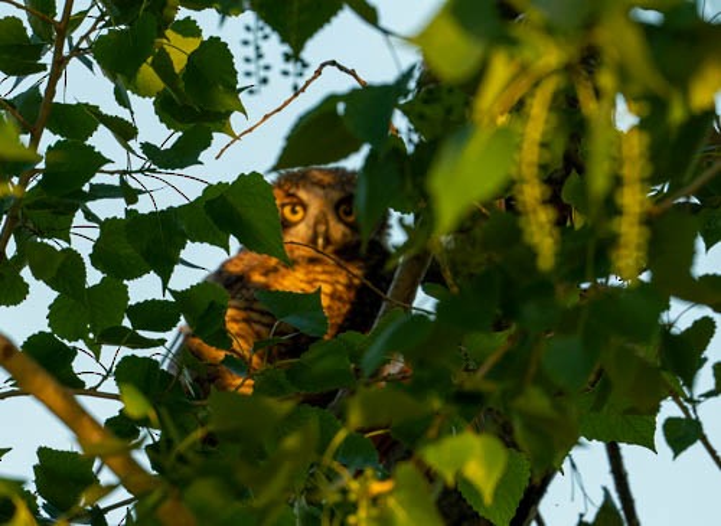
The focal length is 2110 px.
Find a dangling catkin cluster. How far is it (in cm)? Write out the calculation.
Position in the image: (534, 183)
Edge pixels: (541, 82), (541, 270)
Size in the image = 270 - 82 = 188 px
True size ≈ 15.6 cm
Distance from the camera = focal length * true size / size in the image = 2110 * 15.6 / 188 = 175.1 cm
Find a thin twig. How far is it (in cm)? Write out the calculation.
Position in the image: (293, 98)
Edge pixels: (215, 156), (345, 67)
Size in the image = sqrt((345 - 215)^2 + (156 - 67)^2) = 158 px
True size ≈ 21.9 cm
Distance from the camera = focal length * true size / size in the image = 2110 * 21.9 / 158 = 292.5 cm
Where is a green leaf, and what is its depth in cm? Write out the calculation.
Position in the image: (469, 172)
Edge pixels: (434, 231), (503, 128)
Size in the image = sqrt((503 - 434)^2 + (231 - 128)^2) = 124 px
True size ≈ 9.6 cm
Distance from the camera = focal length * true size / size in the image = 2110 * 9.6 / 124 = 163.4 cm
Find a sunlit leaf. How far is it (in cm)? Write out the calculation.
Position in the image: (62, 476)
Edge pixels: (38, 453), (81, 493)
Size in the image = sqrt((81 - 38)^2 + (493 - 453)^2) = 59 px
True size ≈ 7.2 cm
Distance from the camera = focal length * true size / size in the image = 2110 * 7.2 / 59 = 257.5 cm
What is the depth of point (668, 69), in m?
1.69
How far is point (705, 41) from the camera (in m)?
1.68
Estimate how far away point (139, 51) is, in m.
2.66
